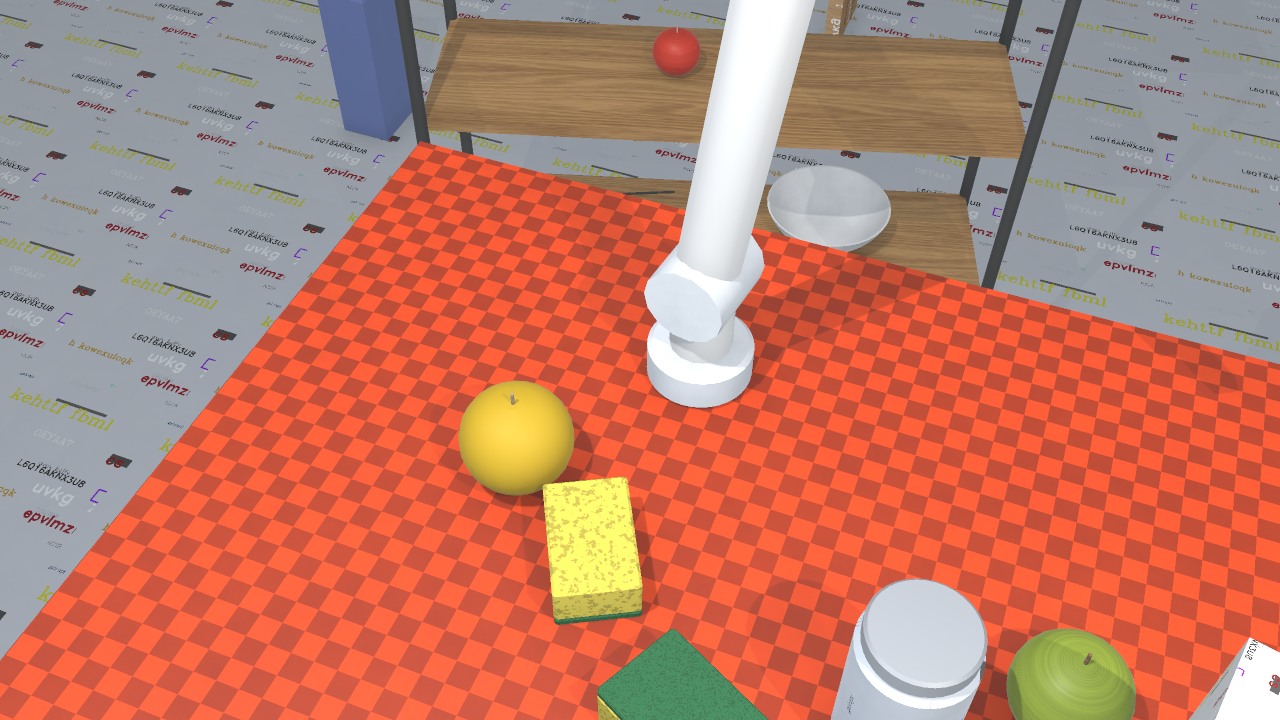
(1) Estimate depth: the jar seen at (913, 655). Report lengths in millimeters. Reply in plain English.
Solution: 663 mm.
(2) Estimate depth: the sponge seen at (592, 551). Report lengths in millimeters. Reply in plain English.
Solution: 821 mm.
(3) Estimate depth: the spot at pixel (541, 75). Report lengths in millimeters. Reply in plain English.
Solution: 1703 mm.
